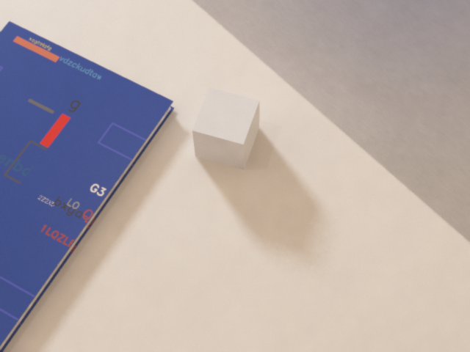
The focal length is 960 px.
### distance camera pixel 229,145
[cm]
Close to 58.9 cm.

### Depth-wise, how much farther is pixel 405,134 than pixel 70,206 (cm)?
102.2 cm, approximately.

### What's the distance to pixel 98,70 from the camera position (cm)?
I'd estimate 63.6 cm.

